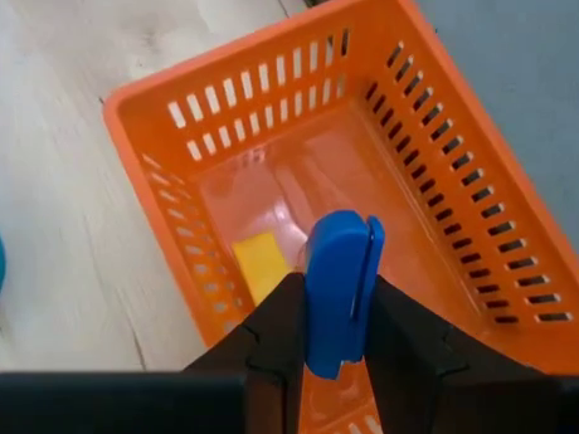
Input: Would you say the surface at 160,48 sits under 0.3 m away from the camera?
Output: yes
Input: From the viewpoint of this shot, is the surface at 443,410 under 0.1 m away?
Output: yes
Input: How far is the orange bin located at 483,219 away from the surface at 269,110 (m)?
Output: 0.100 m
